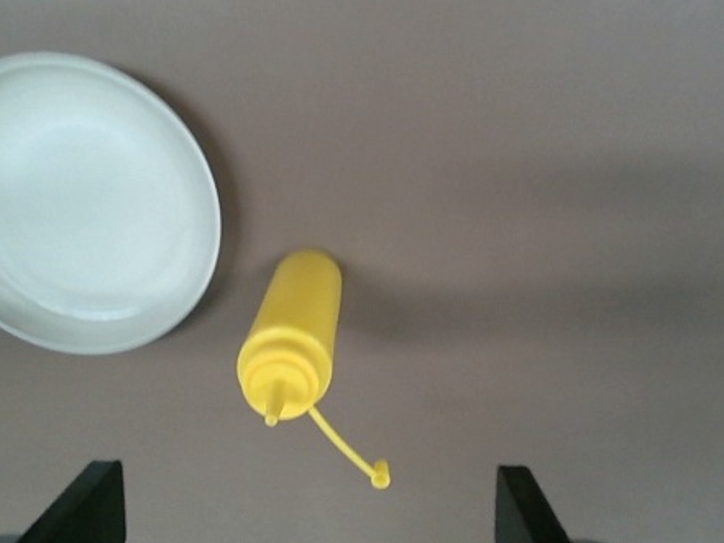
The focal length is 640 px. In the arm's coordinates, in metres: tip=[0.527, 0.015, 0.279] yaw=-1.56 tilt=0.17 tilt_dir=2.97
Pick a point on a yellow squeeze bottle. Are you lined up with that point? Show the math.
Yellow squeeze bottle: at (284, 361)
Spot straight below the gripper: (349, 222)
Error right in the image ≈ -0.026 m
Error up in the image ≈ -0.032 m
Image right, in the arm's axes = (cos(yaw), sin(yaw)) = (cos(-1.56), sin(-1.56)) = (0.011, -1.000)
Image up, in the arm's axes = (-sin(yaw), cos(yaw)) = (1.000, 0.011)
Move = error right × image right + error up × image up = -0.026 × (0.011, -1.000) + (-0.032) × (1.000, 0.011) = (-0.032, 0.026) m
New position = tip + move = (0.527, 0.015) + (-0.032, 0.026) = (0.495, 0.041) m
Distance to move = √((-0.032)² + 0.026²) = 0.041 m
Lined up (within 0.02 m)? 0.041 ≥ 0.02, so no
